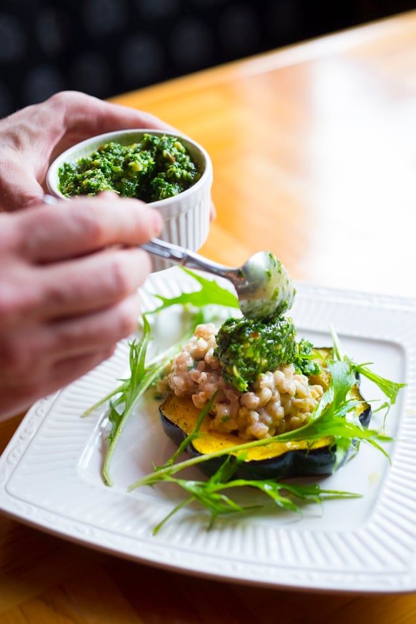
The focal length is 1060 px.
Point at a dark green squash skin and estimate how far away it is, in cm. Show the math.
Pixel: (275, 463)
Opposite edges: (163, 430), (350, 456)
Span in the image = sqrt((350 - 163)**2 + (456 - 430)**2) = 189 px
Actual span ~ 9.9 cm
Distance from the camera = focal length * actual span / span in the image = 1060 * 9.9 / 189 = 55.5 cm
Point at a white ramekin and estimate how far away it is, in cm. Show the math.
Pixel: (173, 208)
Opposite edges: (74, 145), (209, 219)
Span in the image = sqrt((209 - 74)**2 + (219 - 145)**2) = 154 px
Actual span ~ 8.9 cm
Distance from the camera = focal length * actual span / span in the image = 1060 * 8.9 / 154 = 61.3 cm
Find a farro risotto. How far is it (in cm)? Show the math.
Pixel: (235, 405)
Opposite edges: (172, 365), (308, 416)
Span in the image = sqrt((308 - 172)**2 + (416 - 365)**2) = 145 px
Actual span ~ 7.9 cm
Distance from the camera = focal length * actual span / span in the image = 1060 * 7.9 / 145 = 57.8 cm
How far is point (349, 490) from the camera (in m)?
0.547
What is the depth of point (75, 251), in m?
0.457
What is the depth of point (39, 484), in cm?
56.0
